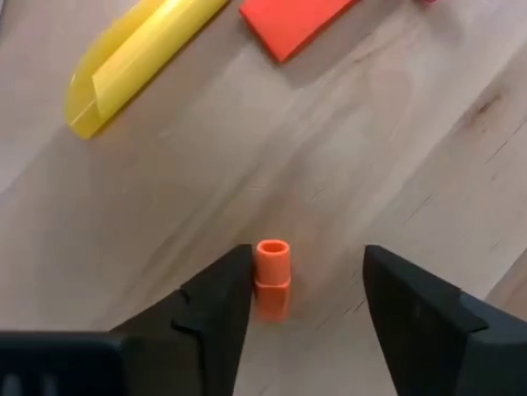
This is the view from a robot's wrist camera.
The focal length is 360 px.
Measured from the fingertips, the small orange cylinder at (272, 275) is 2 centimetres away.
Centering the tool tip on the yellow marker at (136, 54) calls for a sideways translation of 5 centimetres left.
